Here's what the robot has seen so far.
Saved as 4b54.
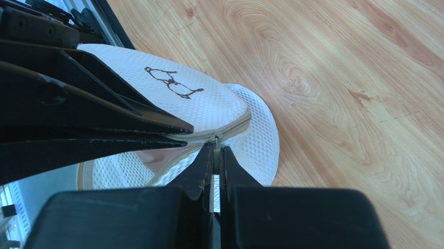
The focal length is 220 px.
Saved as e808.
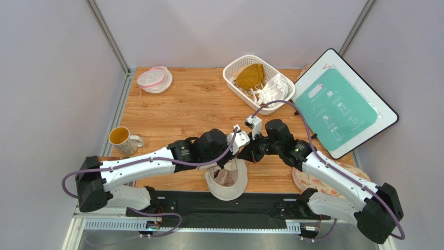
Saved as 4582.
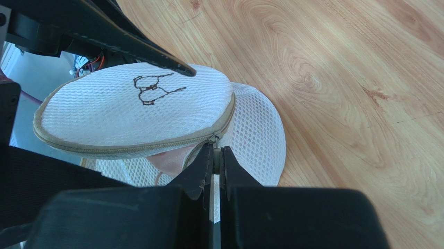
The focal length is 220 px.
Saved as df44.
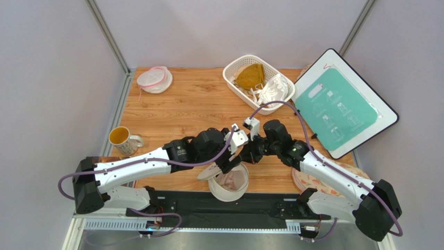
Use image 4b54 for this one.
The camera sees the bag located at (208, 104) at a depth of 0.174 m.
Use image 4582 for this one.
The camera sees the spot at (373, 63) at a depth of 0.218 m.
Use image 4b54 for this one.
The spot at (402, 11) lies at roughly 0.219 m from the camera.
